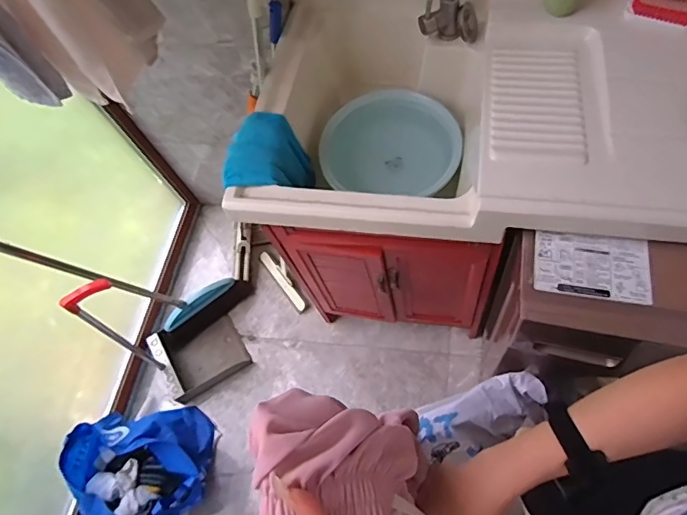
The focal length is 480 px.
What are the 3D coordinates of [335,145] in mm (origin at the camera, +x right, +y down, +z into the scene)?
(-15, -262, 1102)

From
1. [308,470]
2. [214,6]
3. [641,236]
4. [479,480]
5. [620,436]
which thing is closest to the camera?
[308,470]

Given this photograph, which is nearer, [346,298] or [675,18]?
[675,18]

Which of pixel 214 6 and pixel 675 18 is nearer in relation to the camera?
pixel 675 18

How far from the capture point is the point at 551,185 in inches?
29.70

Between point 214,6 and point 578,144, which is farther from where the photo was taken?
point 214,6

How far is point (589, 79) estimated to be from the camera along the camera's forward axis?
2.779 ft

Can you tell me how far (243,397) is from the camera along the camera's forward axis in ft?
5.447

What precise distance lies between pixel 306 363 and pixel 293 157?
90.3 centimetres

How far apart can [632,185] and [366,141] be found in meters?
0.583

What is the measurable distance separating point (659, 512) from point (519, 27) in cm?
88.1

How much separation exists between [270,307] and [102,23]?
112.6 cm

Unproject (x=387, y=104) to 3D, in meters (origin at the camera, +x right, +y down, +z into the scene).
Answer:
(0.104, -0.357, 1.083)

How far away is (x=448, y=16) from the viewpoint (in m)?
0.970

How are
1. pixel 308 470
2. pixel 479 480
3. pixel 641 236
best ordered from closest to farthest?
pixel 308 470 < pixel 479 480 < pixel 641 236

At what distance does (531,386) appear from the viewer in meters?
0.877

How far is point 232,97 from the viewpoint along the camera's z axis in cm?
135.4

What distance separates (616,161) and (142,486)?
1.486 m

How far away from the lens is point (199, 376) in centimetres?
168.7

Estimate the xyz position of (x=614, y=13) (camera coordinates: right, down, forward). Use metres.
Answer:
(0.555, -0.501, 0.885)

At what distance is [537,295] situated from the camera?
0.757 m

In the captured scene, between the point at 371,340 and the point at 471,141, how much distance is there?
2.753 feet

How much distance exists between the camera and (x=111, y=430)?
153.7 cm
